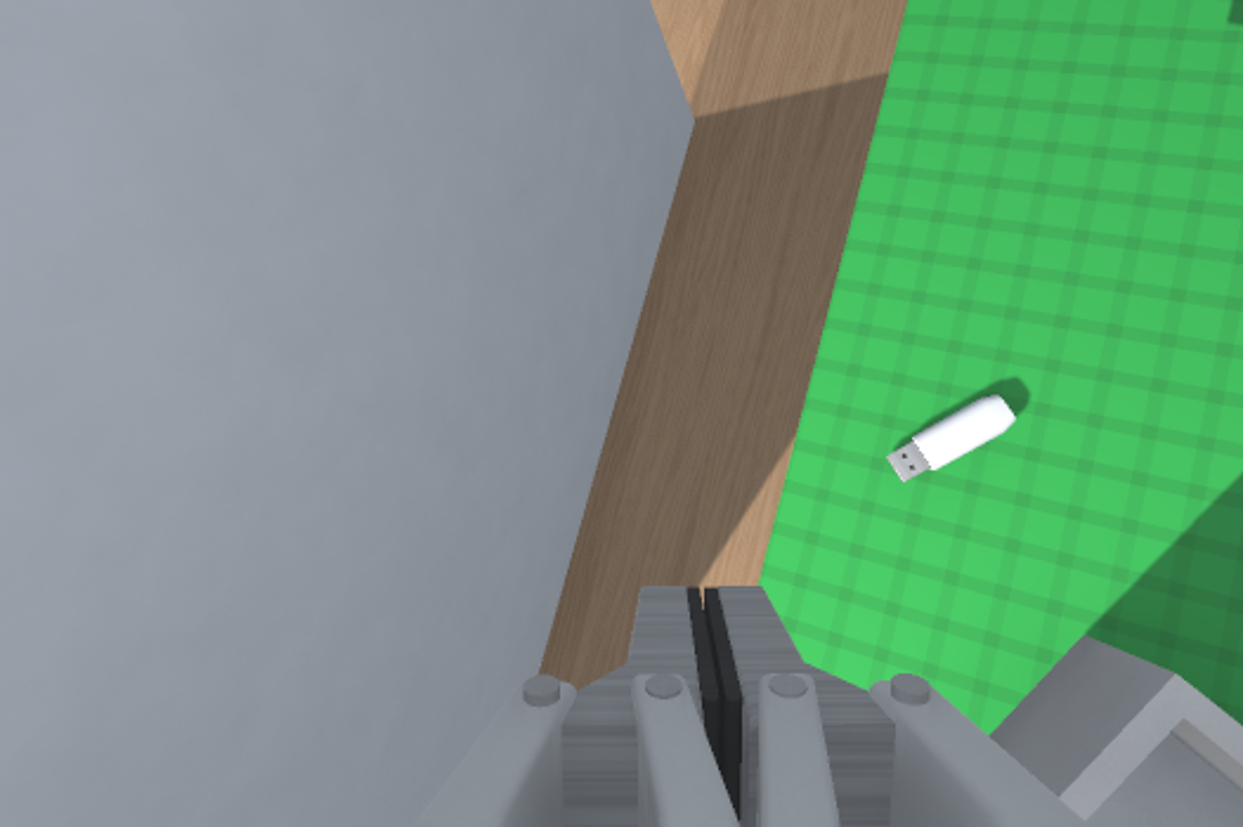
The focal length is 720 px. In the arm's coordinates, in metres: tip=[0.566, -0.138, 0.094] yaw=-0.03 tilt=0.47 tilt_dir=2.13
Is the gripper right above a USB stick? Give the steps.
USB stick: at (953, 438)
Spot straight below the gripper: (787, 581)
Offset right in the image: about 0.066 m
Offset up in the image: about 0.054 m
Image right, in the arm's axes = (cos(yaw), sin(yaw)) = (cos(-0.03), sin(-0.03)) = (1.000, -0.030)
Image up, in the arm's axes = (-sin(yaw), cos(yaw)) = (0.030, 1.000)
Move = offset right * image right + offset up * image up = 0.066 * (1.000, -0.030) + 0.054 * (0.030, 1.000) = (0.068, 0.052) m
Target = tip + move = (0.566, -0.138) + (0.068, 0.052) = (0.634, -0.086) m
Distance to move = sqrt(0.068^2 + 0.052^2) = 0.086 m
Lined up (within 0.02 m)? 0.086 >= 0.02, so no
